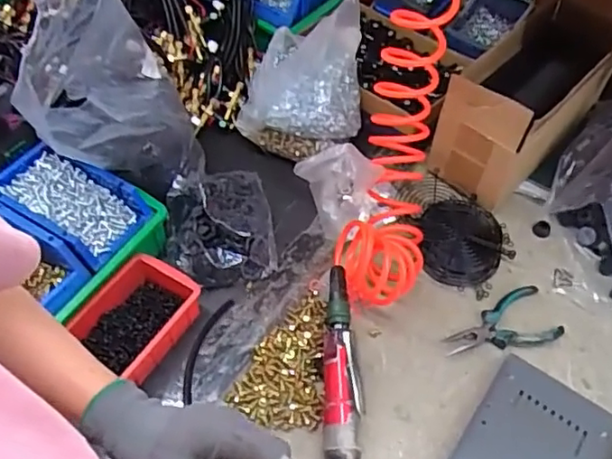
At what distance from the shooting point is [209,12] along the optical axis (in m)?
1.005

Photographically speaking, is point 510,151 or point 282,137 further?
point 282,137

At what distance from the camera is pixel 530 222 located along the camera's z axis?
84.3 centimetres

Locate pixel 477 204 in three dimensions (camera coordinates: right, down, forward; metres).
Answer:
(0.248, -0.036, 0.843)

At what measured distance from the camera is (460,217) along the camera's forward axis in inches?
32.44

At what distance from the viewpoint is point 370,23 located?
1048 millimetres

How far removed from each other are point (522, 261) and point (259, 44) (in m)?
0.589

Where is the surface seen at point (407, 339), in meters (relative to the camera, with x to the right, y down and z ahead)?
(0.128, 0.138, 0.736)

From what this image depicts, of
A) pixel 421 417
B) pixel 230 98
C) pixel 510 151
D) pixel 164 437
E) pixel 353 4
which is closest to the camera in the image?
pixel 164 437

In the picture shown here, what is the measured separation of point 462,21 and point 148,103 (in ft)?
1.893

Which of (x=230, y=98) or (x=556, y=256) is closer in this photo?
(x=556, y=256)

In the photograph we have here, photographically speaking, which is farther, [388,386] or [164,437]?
[388,386]

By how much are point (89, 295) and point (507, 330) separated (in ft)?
1.663

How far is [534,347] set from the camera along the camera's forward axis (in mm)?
722

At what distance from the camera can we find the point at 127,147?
2.469 feet

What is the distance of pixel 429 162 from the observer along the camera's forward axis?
884 mm

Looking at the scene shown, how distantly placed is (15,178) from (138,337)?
249 mm

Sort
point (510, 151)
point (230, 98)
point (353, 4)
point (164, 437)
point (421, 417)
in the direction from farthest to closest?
point (230, 98) > point (353, 4) > point (510, 151) > point (421, 417) > point (164, 437)

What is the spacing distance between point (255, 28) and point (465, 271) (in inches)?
22.22

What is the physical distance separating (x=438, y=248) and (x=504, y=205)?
143 millimetres

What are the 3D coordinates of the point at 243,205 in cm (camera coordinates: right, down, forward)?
(-8.3, -3.2, 80.6)

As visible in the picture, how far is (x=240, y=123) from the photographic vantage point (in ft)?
2.974

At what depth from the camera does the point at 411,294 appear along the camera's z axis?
0.770 meters
